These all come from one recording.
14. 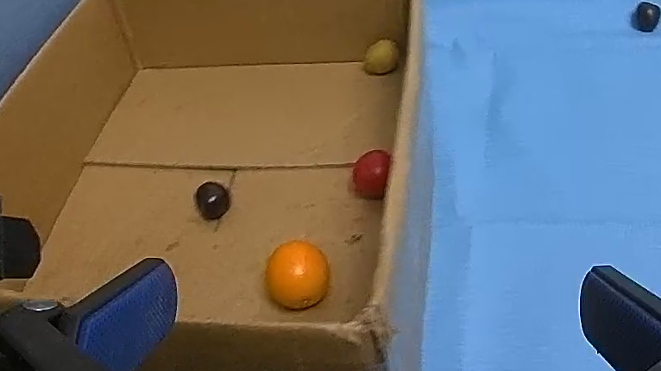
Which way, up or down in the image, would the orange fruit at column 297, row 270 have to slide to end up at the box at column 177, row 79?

Up.

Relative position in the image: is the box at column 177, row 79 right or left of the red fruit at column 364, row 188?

Left.

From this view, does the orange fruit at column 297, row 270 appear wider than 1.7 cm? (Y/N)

Y.

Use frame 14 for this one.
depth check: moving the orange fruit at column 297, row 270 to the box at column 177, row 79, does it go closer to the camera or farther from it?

Farther.

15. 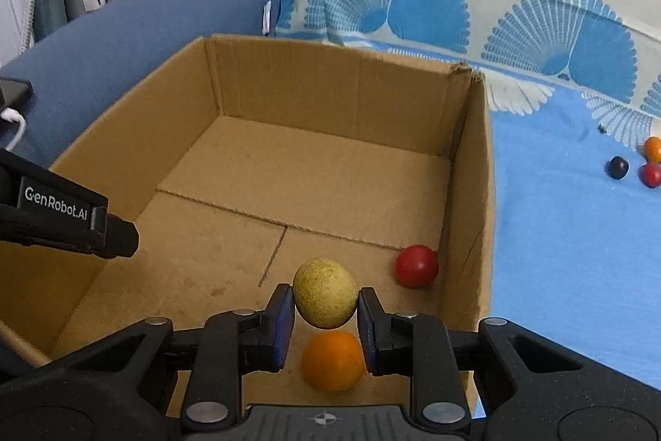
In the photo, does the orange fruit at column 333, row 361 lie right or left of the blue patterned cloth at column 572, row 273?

Left.

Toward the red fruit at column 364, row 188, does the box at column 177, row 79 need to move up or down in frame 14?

Down.

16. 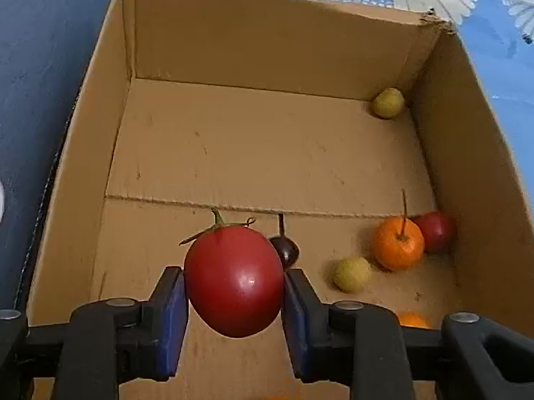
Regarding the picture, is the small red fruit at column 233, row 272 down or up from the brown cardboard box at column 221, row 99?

Down.

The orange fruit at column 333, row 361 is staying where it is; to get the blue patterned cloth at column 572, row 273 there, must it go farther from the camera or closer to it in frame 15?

Closer.

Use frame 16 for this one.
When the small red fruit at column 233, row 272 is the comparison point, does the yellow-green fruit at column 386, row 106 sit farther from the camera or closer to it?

Farther.

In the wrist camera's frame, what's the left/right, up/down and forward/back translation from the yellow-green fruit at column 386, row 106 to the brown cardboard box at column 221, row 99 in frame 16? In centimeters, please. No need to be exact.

15 cm left, 0 cm up, 1 cm forward.

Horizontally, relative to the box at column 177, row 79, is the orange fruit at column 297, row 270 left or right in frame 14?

Right.

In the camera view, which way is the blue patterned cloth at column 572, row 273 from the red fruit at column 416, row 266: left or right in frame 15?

Right.

